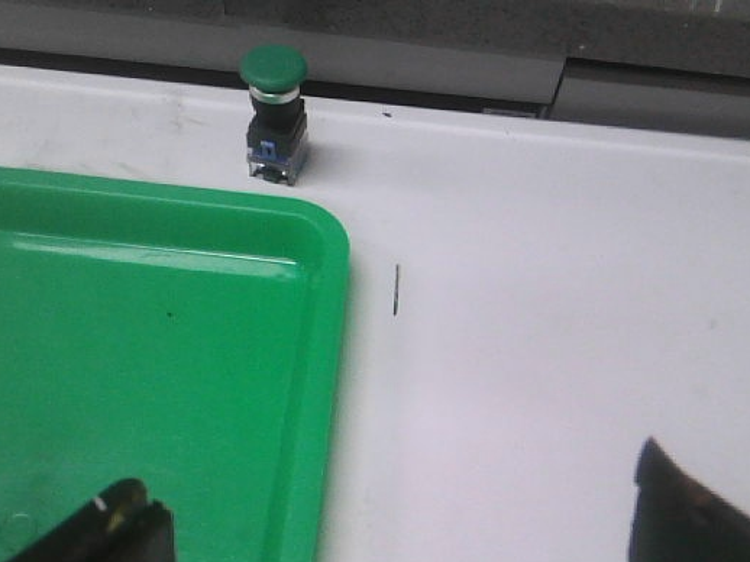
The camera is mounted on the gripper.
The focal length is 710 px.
Give me the in-plane correction for aiming the gripper at the green button at (272, 68). -> Left by 67 millimetres, then up by 67 millimetres.
the green tray at (123, 329) less than 560 millimetres from the end effector fingertips
Yes or no? -> Yes.
gripper pushed 800 millimetres where it points... still short of the green button at (272, 68)? Yes or no? -> No.
